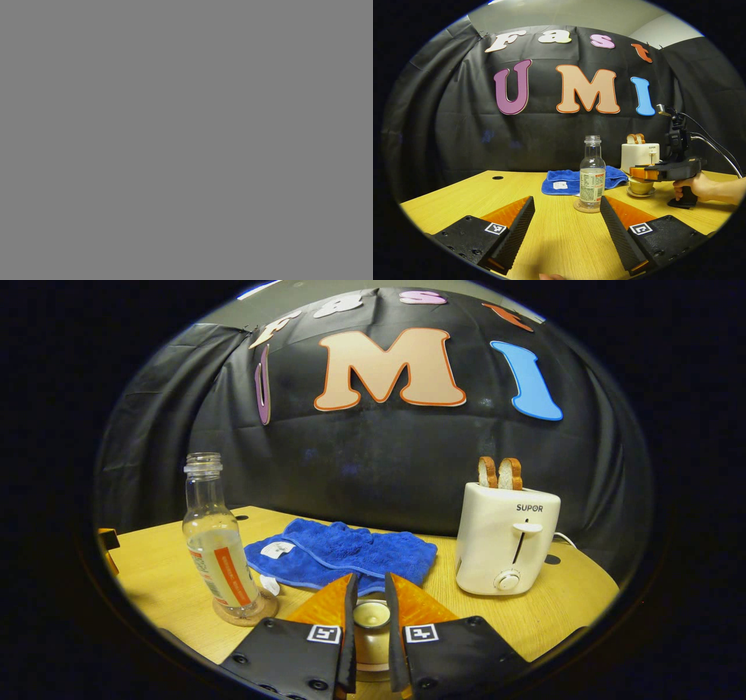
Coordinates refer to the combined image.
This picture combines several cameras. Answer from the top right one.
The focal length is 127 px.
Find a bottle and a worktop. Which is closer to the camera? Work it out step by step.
Bottle: pixel (592, 174), depth ~ 25.9 cm
Worktop: pixel (560, 236), depth ~ 16.8 cm
Compare the depths: 16.8 < 25.9
Closer: worktop
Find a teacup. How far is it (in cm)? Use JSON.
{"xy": [641, 187], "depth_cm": 28.6}
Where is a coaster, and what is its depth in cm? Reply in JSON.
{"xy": [586, 207], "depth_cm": 27.0}
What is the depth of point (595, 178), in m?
0.258
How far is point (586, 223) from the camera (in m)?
0.211
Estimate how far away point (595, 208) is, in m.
0.265
